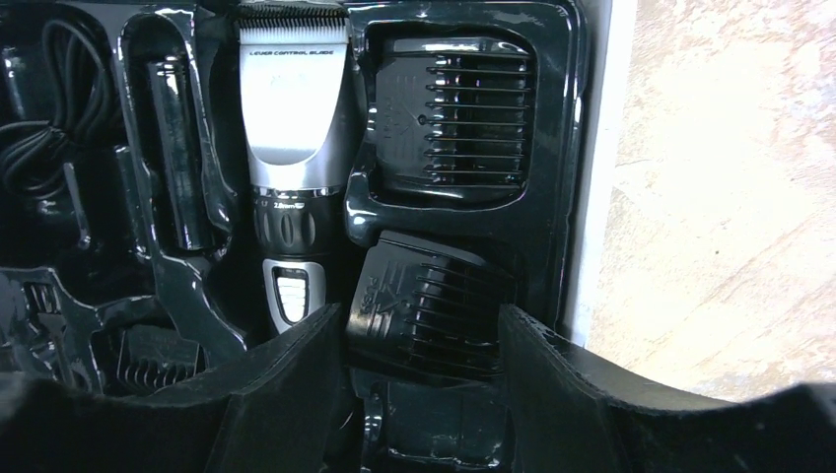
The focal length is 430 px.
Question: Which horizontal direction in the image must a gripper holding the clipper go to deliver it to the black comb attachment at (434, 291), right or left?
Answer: Right

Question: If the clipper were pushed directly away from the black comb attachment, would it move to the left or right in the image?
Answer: Left

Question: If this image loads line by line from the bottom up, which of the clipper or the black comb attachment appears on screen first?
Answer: The black comb attachment

